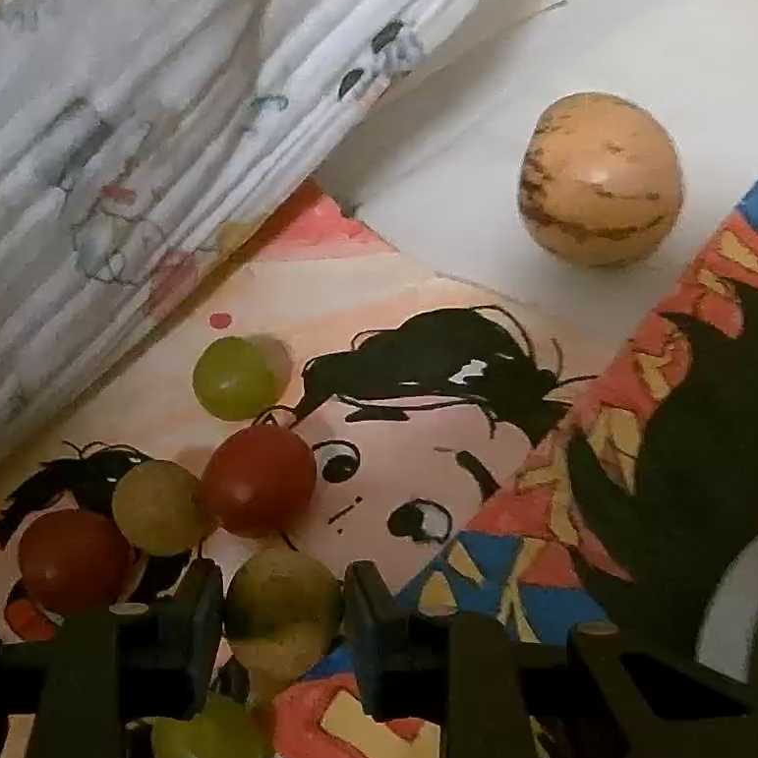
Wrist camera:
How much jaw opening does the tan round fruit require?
25 millimetres
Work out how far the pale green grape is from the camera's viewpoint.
143 millimetres
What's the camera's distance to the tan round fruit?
195 millimetres
